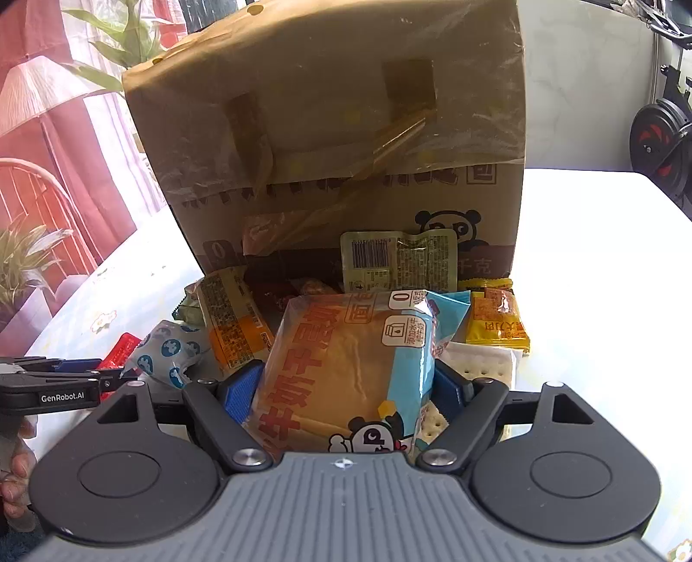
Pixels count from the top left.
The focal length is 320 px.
**Question:** What distance separates point (138, 149) from the camera?
**Answer:** Point (138, 149) lies at roughly 21.4 inches from the camera.

**Question:** What's the camera depth reading for point (388, 395)?
**Answer:** The range from the camera to point (388, 395) is 4.0 inches.

**Question:** Which is nearest the camera out of point (287, 53) and point (126, 285)?
**Answer:** Of point (287, 53) and point (126, 285), nearest the camera position is point (287, 53).

**Question:** Okay, how far behind point (244, 294) does point (148, 191) sit?
**Answer:** Relative to point (244, 294), point (148, 191) is further back by 14.1 inches.

**Question:** Point (402, 348) — depth?
**Answer:** From where the picture was taken, point (402, 348) is about 4.4 inches away.

**Question:** distance point (244, 294) and point (287, 53)
**Answer:** The 3D distance between point (244, 294) and point (287, 53) comes to 6.7 inches.

